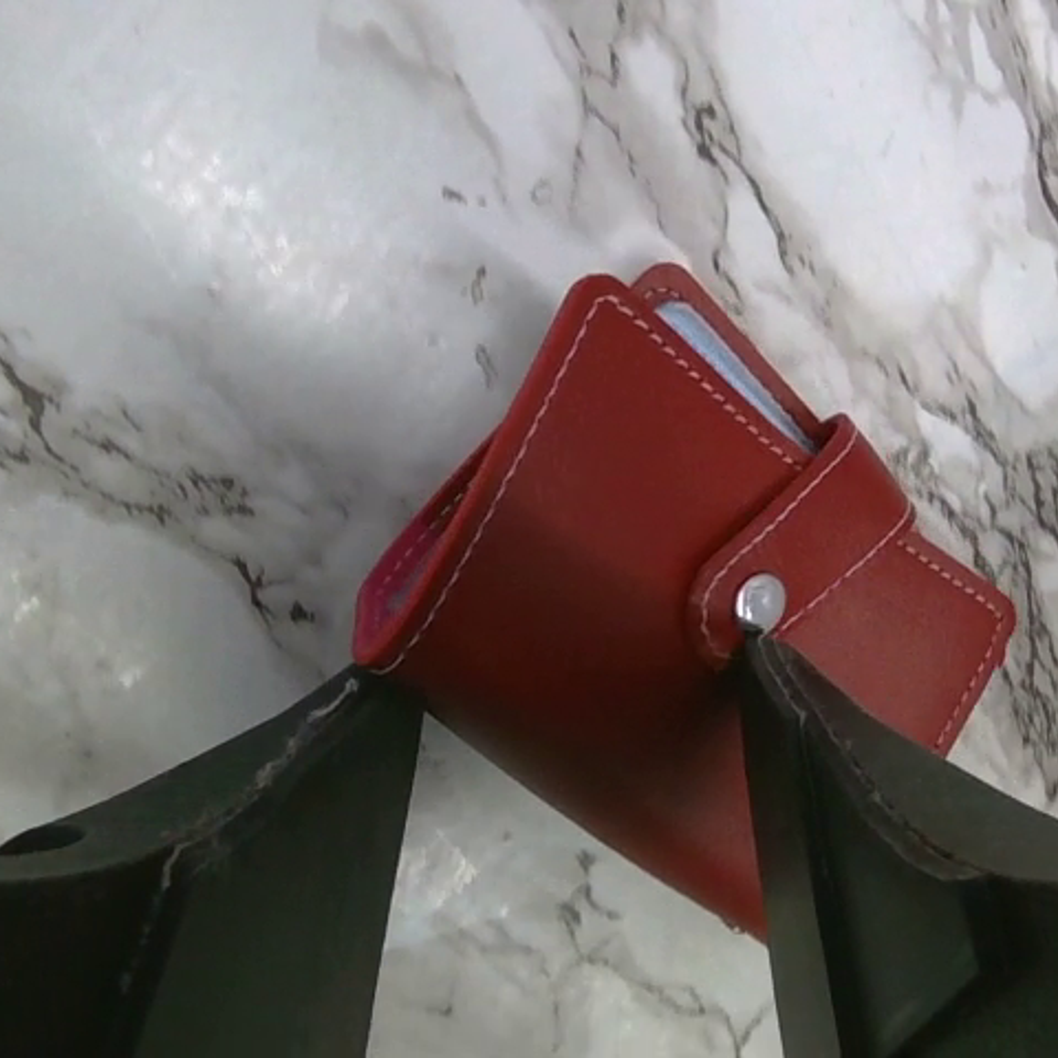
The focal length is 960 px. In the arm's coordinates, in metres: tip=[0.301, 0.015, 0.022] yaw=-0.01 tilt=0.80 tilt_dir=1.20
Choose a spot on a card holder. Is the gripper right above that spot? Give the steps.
Card holder: at (664, 483)
Where the gripper would land: (584, 661)
Offset right in the image ≈ 0.009 m
Offset up in the image ≈ 0.028 m
Image right, in the arm's axes = (cos(yaw), sin(yaw)) = (cos(-0.01), sin(-0.01)) = (1.000, -0.010)
Image up, in the arm's axes = (-sin(yaw), cos(yaw)) = (0.010, 1.000)
Move = offset right × image right + offset up × image up = 0.009 × (1.000, -0.010) + 0.028 × (0.010, 1.000) = (0.009, 0.028) m
Goal = tip + move = (0.301, 0.015) + (0.009, 0.028) = (0.310, 0.043) m
Distance to move = √(0.009² + 0.028²) = 0.029 m
Lined up (within 0.02 m)? 0.029 ≥ 0.02, so no
